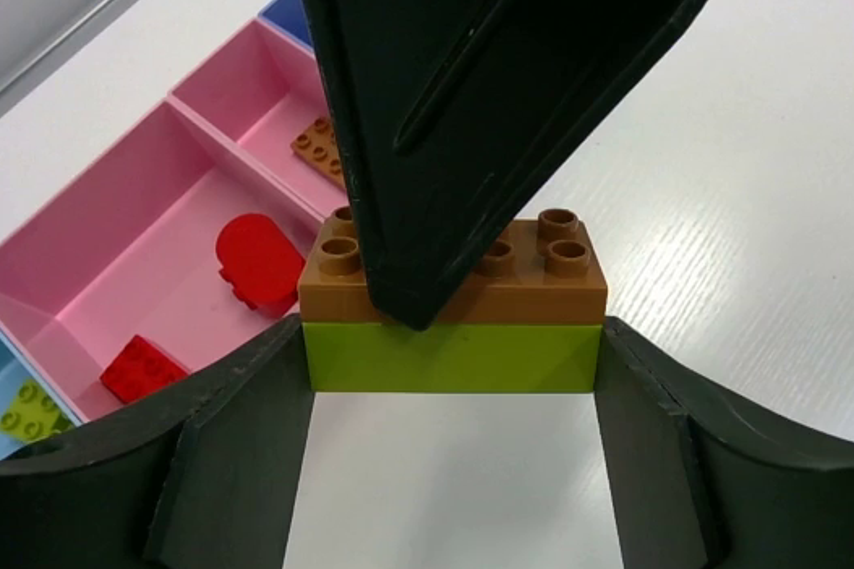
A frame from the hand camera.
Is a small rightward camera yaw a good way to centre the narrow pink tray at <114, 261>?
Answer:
no
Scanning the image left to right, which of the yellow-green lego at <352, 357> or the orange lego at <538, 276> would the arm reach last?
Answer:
the orange lego
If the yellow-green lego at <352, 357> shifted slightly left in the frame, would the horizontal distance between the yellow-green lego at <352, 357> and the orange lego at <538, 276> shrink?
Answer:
no
